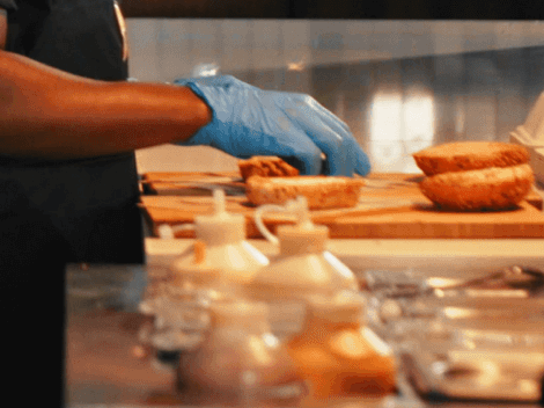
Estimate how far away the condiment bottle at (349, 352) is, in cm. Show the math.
Endpoints: (288, 353), (393, 354)
Actual size ≈ 7.6 cm
Size in the image = √((393 − 288)² + (354 − 353)²) = 105 px
Focal length ≈ 2940 px
Depth = focal length × actual size / size in the image = 2940 × 7.6 / 105 = 212.8 cm
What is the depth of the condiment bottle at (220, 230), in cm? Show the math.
Endpoints: (196, 217), (247, 280)
Actual size ≈ 6.3 cm
Size in the image = √((247 − 196)² + (280 − 217)²) = 81 px
Depth = focal length × actual size / size in the image = 2940 × 6.3 / 81 = 228.7 cm
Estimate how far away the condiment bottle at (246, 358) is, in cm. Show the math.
Endpoints: (178, 386), (300, 386)
Actual size ≈ 8.7 cm
Size in the image = 300 − 178 = 122 px
Depth = focal length × actual size / size in the image = 2940 × 8.7 / 122 = 209.7 cm
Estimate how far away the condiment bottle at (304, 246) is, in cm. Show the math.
Endpoints: (251, 281), (357, 282)
Actual size ≈ 8.0 cm
Size in the image = √((357 − 251)² + (282 − 281)²) = 106 px
Depth = focal length × actual size / size in the image = 2940 × 8.0 / 106 = 221.9 cm
